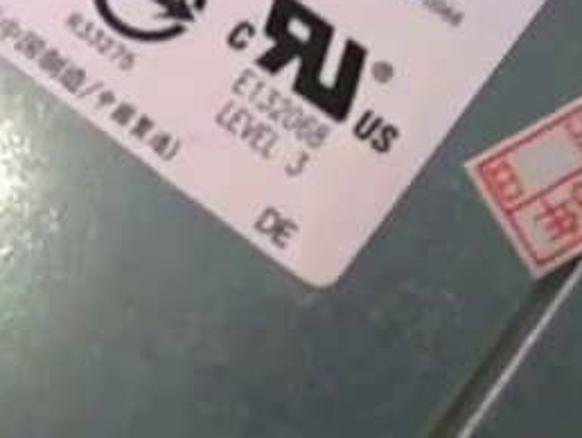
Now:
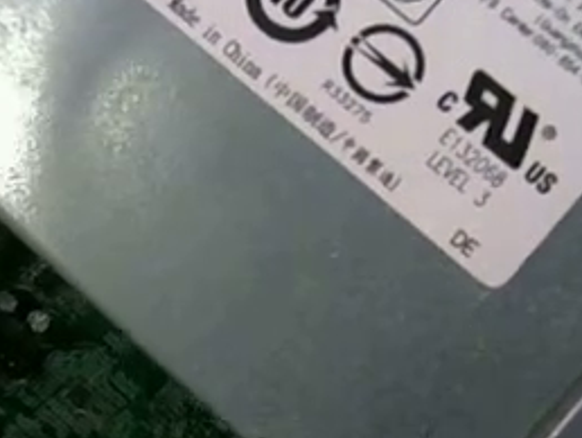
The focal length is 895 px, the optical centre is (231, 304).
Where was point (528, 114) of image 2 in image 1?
[353, 48]
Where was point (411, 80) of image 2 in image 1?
[190, 9]
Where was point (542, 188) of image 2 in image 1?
[379, 146]
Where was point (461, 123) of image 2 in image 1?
[261, 63]
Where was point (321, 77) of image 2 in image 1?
[64, 11]
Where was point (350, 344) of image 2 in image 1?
[120, 381]
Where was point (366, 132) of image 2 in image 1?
[129, 81]
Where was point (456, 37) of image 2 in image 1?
out of view
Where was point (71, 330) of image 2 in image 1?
out of view
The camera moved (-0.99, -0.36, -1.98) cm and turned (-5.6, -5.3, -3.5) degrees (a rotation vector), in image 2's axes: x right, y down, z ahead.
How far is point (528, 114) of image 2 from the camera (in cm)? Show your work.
Same point in image 1: (353, 48)
Lens distortion: small
Corrected for the turn = (353, 48) rotated by (5.6, 5.3, 3.5) degrees = (463, -44)
Shift in y = -44 − 114 = -158 px
Pixels from centre = -44 − 304 = -348 px
Depth = (focal length × move down − pixels from centre × move ahead) / shift = (895 × (-0.36) − (-348) × (-1.98)) / (-158) = (-322.2 − 689.04) / (-158) = -1011.24 / (-158) = 6.4 cm
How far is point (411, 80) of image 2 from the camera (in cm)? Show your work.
Same point in image 1: (190, 9)
Lens distortion: small
Corrected for the turn = (190, 9) rotated by (5.6, 5.3, 3.5) degrees = (294, -91)
Shift in y = -91 − 80 = -171 px
Pixels from centre = -91 − 304 = -395 px
Depth = (focal length × move down − pixels from centre × move ahead) / shift = (895 × (-0.36) − (-395) × (-1.98)) / (-171) = (-322.2 − 782.1) / (-171) = -1104.3 / (-171) = 6.5 cm
